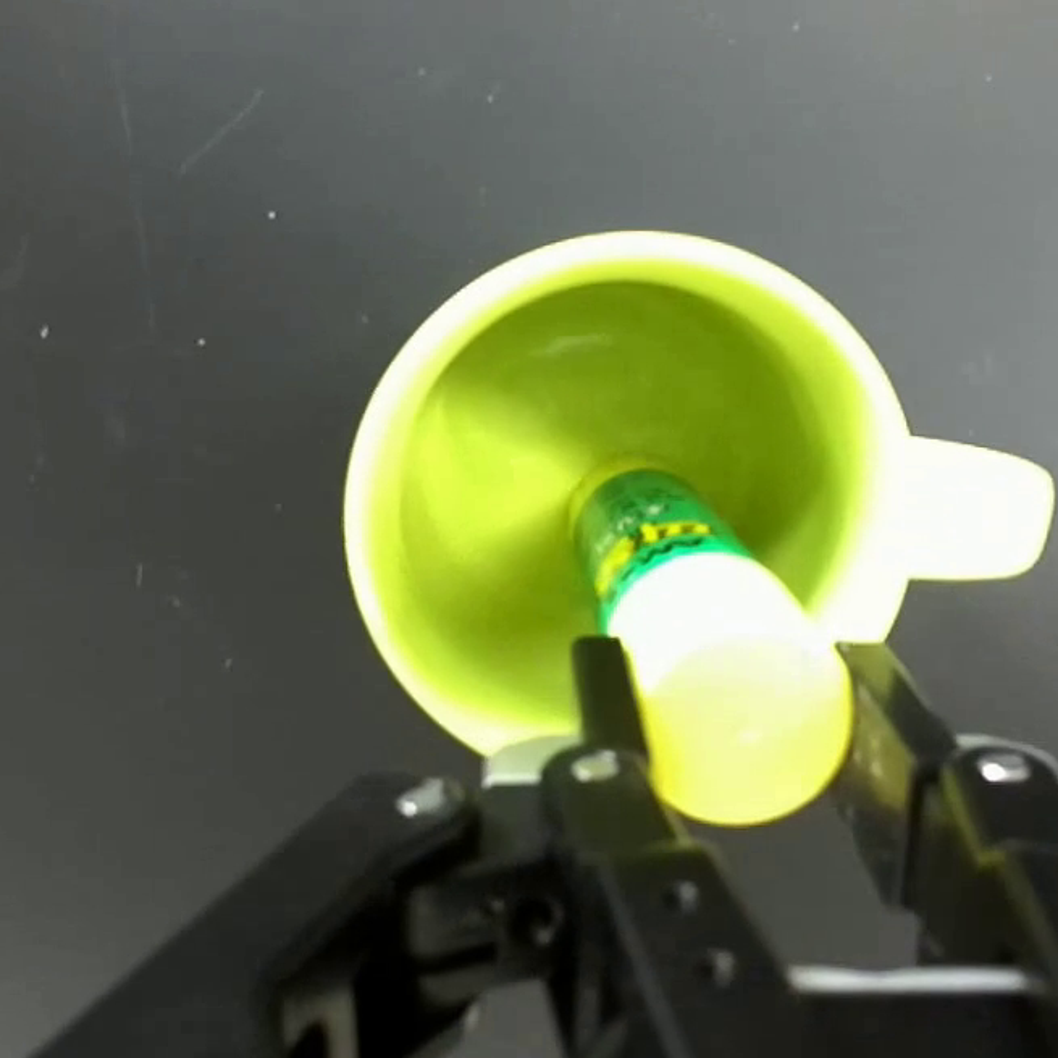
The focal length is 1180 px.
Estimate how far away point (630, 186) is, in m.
0.259
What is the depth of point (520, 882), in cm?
11.8
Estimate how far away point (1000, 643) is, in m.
0.287
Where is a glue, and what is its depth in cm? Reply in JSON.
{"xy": [735, 664], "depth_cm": 15.5}
